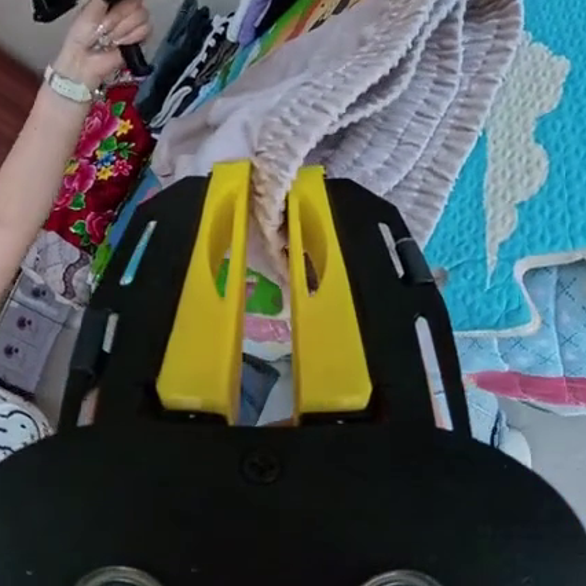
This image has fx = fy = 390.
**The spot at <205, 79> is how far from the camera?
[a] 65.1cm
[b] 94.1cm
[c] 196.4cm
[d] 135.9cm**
[b] 94.1cm

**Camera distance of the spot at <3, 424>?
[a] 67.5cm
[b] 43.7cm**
[b] 43.7cm

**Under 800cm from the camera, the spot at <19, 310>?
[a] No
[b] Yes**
[b] Yes

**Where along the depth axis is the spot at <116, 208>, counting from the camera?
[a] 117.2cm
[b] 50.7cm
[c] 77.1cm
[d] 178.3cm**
[a] 117.2cm

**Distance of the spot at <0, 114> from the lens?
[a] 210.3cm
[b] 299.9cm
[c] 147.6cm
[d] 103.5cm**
[c] 147.6cm

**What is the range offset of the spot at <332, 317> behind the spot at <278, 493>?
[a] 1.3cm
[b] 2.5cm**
[b] 2.5cm

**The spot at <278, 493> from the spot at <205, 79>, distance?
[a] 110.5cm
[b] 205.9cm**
[a] 110.5cm

